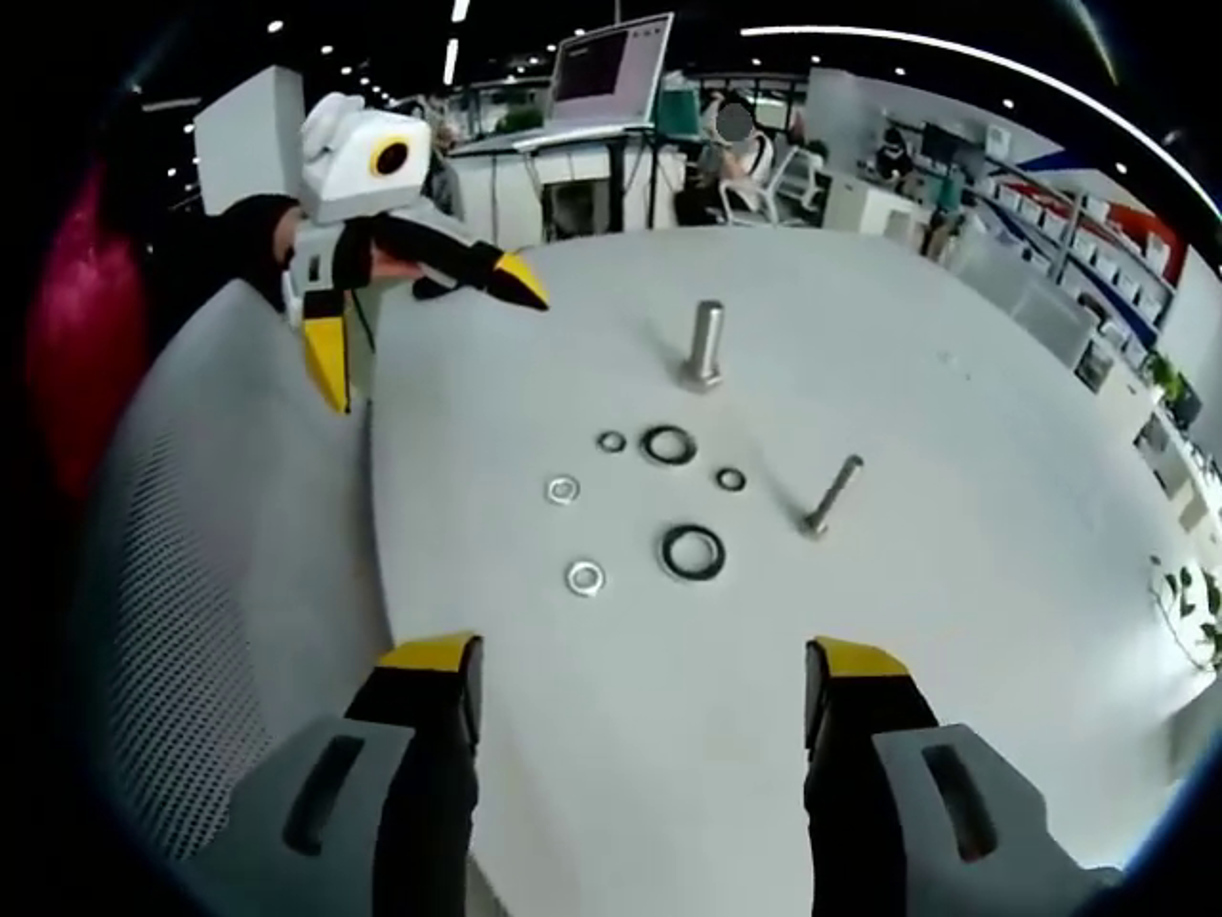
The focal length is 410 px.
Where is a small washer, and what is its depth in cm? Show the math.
Pixel: (652, 434)
Edges: (640, 445), (695, 445)
Span in pixels = 695 - 640 = 55 px
Actual span ≈ 3.6 cm
Depth = focal length × actual span / span in pixels = 410 × 3.6 / 55 = 26.8 cm
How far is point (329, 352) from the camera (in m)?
0.129
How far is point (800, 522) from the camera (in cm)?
22.0
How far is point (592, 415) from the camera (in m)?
0.276
